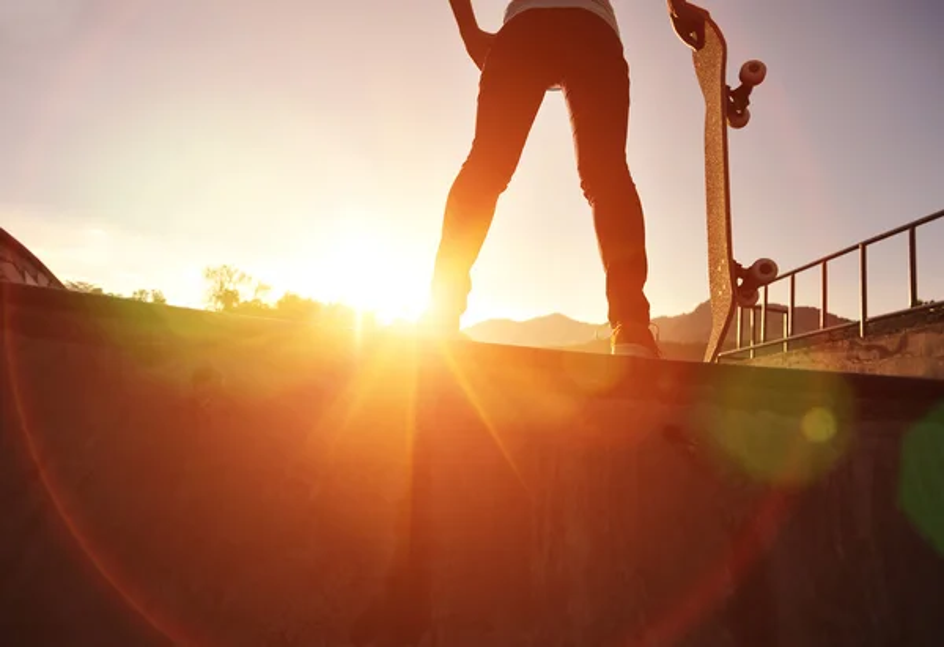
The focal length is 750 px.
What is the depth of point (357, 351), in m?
0.925
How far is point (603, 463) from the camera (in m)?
0.971
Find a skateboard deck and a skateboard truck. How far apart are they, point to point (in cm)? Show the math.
Skateboard deck: pixel (716, 173), depth ≈ 189.5 cm
Skateboard truck: pixel (743, 93), depth ≈ 180.0 cm
Difference across the image ≈ 17.6 cm
Depth difference = 189.5 - 180.0 = 9.5 cm
Distance = √(difference across the image² + depth difference²) = √(17.6² + 9.5²) = 20.0 cm
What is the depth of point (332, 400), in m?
0.918
